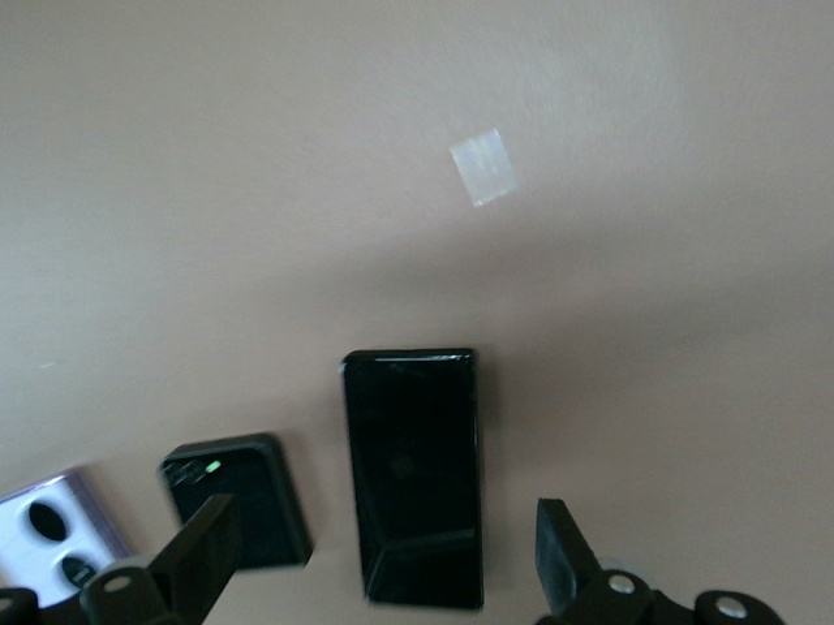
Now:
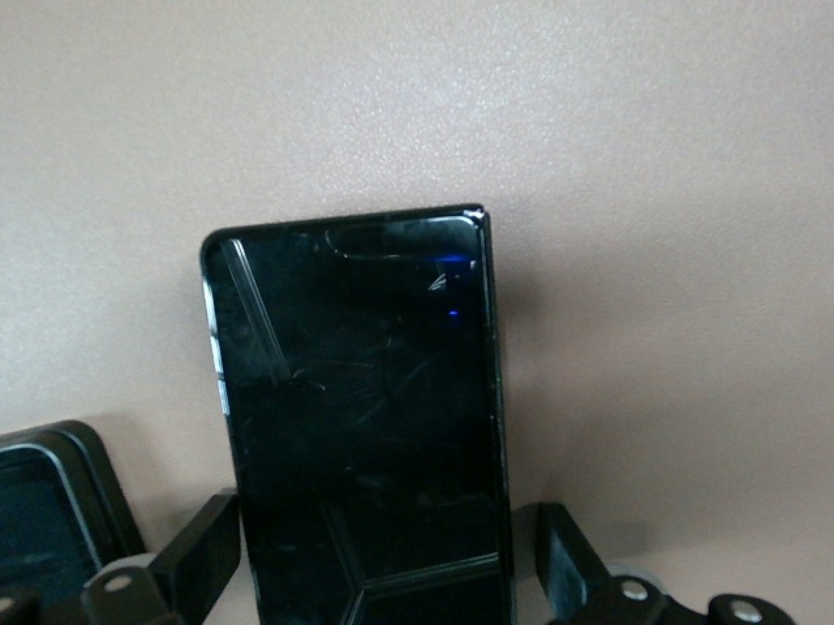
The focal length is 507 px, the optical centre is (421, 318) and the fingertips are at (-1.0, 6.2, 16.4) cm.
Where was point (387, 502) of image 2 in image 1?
[405, 476]
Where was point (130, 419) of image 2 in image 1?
[297, 436]
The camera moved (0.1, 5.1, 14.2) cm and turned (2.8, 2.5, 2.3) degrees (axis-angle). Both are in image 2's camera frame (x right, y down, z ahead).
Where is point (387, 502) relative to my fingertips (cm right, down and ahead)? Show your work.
Same point in image 1: (405, 476)
Lens distortion: too large to triangulate
Depth ≈ 12.7 cm
Right of the camera = (x - centre x) * depth / focal length = (387 - 421) * 12.7 / 507 = -0.9 cm
Down from the camera = (y - centre y) * depth / focal length = (502 - 318) * 12.7 / 507 = 4.6 cm
Offset = (right, down, depth) - fingertips = (-0.9, 4.6, 12.7) - (-1.0, 6.2, 16.4) = (0.1, -1.6, -3.7) cm
Is that point where the fingertips would close? no
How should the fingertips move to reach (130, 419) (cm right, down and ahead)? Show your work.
Same point in image 1: (297, 436)
Lens distortion: small
With the camera's turn undone = (297, 436) rotated by (-2.8, -2.5, -2.3) degrees = (277, 469)
Disparity in x = 277 - 130 = 147 px
Pixels from centre = 277 - 421 = -144 px
Depth = (focal length * move right - pixels from centre * move ahead) / disparity = (507 * 0.1 - (-144) * 14.2) / 147 = (50.7 - (-2044.8)) / 147 = 2095.5 / 147 = 14.3 cm
Right of the camera = (x - centre x) * depth / focal length = (130 - 421) * 14.3 / 507 = -8.2 cm
Down from the camera = (y - centre y) * depth / focal length = (419 - 318) * 14.3 / 507 = 2.8 cm
Offset = (right, down, depth) - fingertips = (-8.2, 2.8, 14.3) - (-1.0, 6.2, 16.4) = (-7.2, -3.4, -2.1) cm
Is that point where the fingertips would close? no
